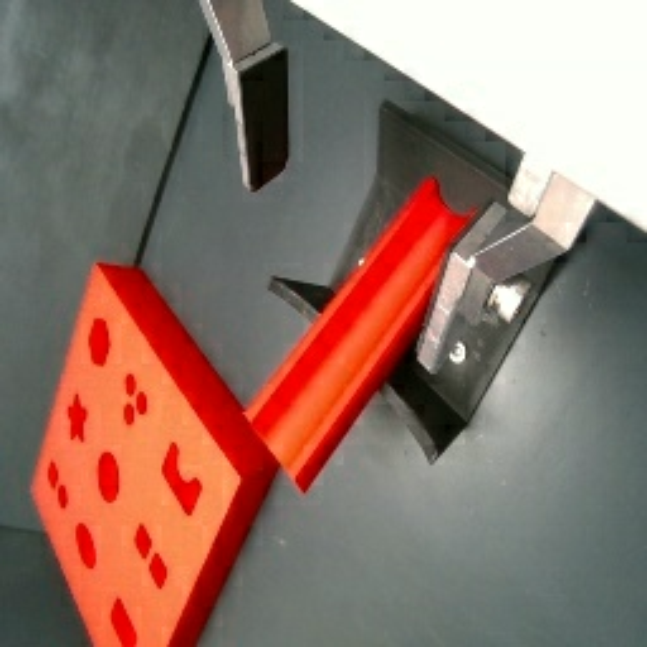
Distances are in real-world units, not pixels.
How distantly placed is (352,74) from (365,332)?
16.1 centimetres

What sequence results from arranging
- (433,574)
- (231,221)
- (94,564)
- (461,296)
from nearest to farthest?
(461,296), (433,574), (231,221), (94,564)

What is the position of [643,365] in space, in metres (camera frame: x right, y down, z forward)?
(0.170, 0.015, 0.204)

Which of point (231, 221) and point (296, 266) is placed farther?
point (231, 221)

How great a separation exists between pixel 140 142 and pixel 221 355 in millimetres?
175

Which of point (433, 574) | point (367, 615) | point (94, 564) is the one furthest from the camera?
point (94, 564)

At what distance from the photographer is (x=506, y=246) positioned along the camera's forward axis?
10.2 cm

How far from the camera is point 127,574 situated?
35.0 cm

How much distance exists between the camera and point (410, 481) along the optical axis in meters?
0.268

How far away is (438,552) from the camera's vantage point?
10.14 inches

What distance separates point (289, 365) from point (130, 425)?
0.707 ft

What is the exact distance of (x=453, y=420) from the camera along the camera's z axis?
23.2 cm

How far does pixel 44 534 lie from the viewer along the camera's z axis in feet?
1.660

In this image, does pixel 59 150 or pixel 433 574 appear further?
pixel 59 150

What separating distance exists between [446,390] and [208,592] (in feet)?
0.794

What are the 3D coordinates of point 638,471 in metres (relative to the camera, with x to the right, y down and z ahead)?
(0.168, 0.057, 0.204)

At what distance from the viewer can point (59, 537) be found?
1.348 feet

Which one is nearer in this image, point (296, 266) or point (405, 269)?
point (405, 269)

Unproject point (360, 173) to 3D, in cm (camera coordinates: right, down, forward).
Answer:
(3.2, -8.4, 28.8)

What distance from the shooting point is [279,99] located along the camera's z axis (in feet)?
0.453

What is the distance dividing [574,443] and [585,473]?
1.3 centimetres

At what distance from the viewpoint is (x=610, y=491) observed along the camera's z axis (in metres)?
0.210

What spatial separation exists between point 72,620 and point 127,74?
1.498 feet
